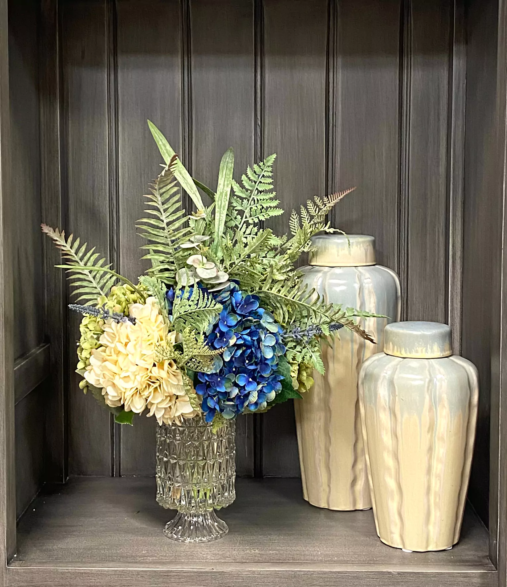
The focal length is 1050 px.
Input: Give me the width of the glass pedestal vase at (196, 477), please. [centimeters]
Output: 13
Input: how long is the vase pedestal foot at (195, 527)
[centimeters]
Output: 10
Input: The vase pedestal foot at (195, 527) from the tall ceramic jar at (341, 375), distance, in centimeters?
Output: 35
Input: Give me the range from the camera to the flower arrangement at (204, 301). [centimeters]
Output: 156
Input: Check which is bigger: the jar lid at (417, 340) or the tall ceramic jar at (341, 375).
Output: tall ceramic jar
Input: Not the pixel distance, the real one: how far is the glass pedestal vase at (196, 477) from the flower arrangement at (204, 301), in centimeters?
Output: 31
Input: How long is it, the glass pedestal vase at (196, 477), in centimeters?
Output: 20
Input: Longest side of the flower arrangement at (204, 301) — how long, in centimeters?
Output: 50
